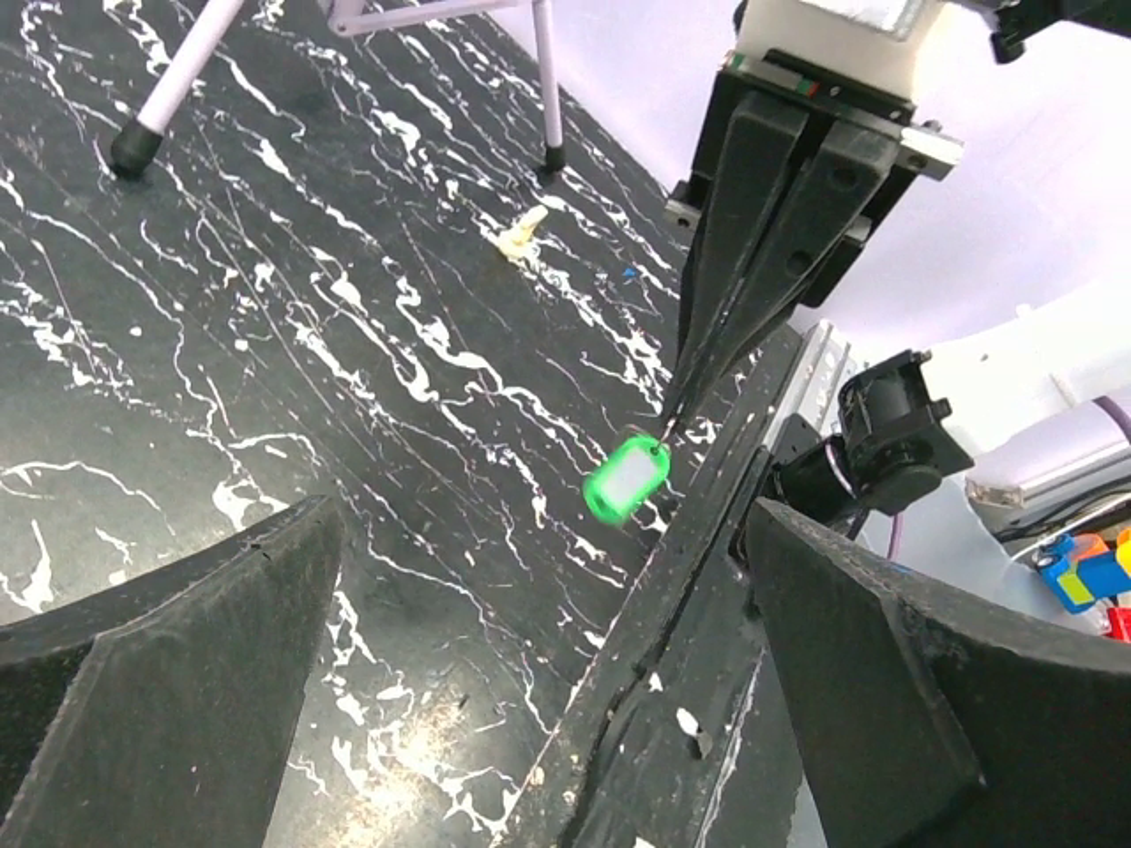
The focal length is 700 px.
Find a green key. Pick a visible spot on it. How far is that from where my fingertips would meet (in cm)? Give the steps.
Where the fingertips would meet: at (543, 514), depth ~ 14.9 cm
Green key: at (638, 467), depth ~ 27.5 cm
Forward = object depth - fingertip depth = 27.5 - 14.9 = 12.6 cm
Right of the fingertips ~ 3.6 cm
Down from the fingertips ~ -0.3 cm
Total distance = sqrt(forward**2 + right**2 + down**2) = sqrt(12.6**2 + 3.6**2 + (-0.3)**2) = 13.1 cm
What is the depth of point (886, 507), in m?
0.490
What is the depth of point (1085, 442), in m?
0.703
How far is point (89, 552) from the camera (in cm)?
27.9
